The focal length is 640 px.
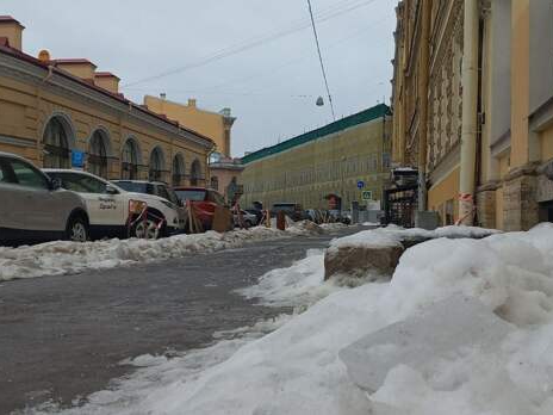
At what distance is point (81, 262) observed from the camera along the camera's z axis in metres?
8.31

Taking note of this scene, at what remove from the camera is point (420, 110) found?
22.1m

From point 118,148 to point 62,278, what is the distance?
2122 cm

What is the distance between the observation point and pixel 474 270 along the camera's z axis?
9.67 feet

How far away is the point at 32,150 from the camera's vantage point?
68.4ft

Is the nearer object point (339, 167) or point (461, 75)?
point (461, 75)

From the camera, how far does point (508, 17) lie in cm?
1010

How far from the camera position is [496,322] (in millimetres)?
2567

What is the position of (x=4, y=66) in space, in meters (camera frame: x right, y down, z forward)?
(-8.32, -4.32, 19.16)

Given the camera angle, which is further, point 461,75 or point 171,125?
point 171,125

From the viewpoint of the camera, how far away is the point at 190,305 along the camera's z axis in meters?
5.27

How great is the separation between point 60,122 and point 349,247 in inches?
798

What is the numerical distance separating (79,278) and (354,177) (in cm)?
6451

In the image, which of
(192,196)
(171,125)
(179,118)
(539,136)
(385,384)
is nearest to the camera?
(385,384)

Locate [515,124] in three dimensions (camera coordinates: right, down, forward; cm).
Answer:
(307, -106, 832)

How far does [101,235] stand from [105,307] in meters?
7.37

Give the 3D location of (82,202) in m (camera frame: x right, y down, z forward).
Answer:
(-3.39, -0.09, 11.02)

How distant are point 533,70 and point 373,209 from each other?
173 ft

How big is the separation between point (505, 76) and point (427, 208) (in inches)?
389

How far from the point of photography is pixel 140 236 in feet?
43.9

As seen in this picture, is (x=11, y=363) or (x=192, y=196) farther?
(x=192, y=196)

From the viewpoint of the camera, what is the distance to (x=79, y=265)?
8.17m

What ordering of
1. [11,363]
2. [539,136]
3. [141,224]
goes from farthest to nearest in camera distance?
[141,224] → [539,136] → [11,363]
